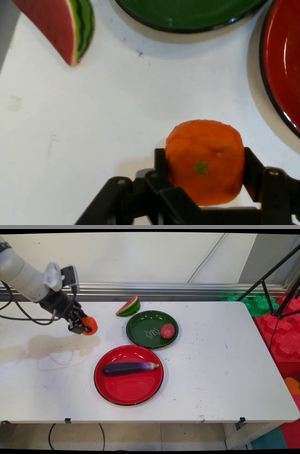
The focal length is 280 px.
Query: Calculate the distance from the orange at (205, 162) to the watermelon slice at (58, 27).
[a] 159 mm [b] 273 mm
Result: b
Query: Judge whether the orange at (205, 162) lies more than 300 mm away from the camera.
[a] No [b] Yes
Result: a
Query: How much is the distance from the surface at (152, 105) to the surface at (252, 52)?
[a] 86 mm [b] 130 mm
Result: b
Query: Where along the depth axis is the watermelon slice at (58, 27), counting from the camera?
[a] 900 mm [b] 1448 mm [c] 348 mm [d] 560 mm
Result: c
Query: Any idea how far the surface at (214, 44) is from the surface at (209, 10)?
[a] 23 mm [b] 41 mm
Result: b
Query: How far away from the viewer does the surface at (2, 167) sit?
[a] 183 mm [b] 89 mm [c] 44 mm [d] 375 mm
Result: d
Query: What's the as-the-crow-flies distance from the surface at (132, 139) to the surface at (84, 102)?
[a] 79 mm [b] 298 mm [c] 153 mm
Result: a
